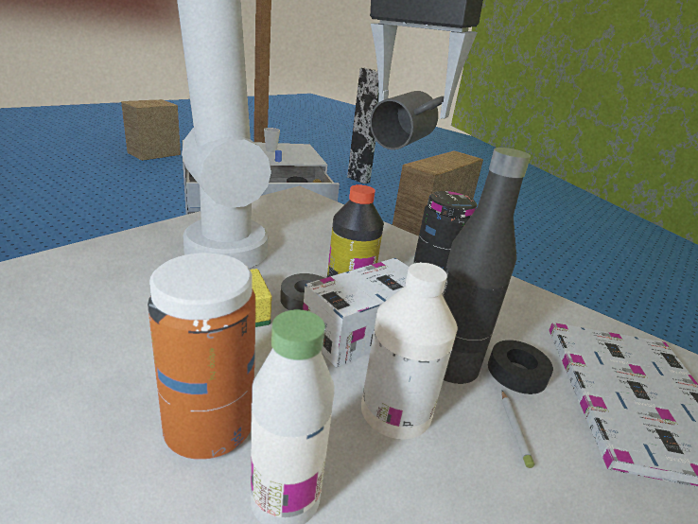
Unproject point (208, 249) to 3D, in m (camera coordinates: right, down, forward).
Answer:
(-0.179, -0.016, 0.571)

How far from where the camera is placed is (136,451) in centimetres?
34.9

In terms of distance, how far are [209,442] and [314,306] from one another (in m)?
0.17

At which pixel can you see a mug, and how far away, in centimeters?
(397, 120), 74.4 centimeters

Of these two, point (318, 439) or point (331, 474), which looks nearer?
point (318, 439)

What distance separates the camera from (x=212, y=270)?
31.1 cm

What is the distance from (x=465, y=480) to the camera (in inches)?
14.09

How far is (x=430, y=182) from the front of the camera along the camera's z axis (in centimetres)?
194.2

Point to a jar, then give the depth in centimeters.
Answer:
[203, 352], 29.3 centimeters

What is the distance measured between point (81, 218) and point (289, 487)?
231.7cm

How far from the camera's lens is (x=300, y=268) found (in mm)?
622

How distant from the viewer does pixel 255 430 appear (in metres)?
0.28

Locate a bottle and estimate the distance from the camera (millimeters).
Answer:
[290, 423], 259 millimeters

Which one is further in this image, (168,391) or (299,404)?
(168,391)

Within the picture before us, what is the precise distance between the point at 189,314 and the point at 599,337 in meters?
0.48

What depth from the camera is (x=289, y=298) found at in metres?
0.52

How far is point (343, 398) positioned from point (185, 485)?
0.15m

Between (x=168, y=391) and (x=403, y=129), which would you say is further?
(x=403, y=129)

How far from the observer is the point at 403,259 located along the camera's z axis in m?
0.68

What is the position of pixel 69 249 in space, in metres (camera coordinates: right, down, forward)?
(-0.372, -0.017, 0.597)
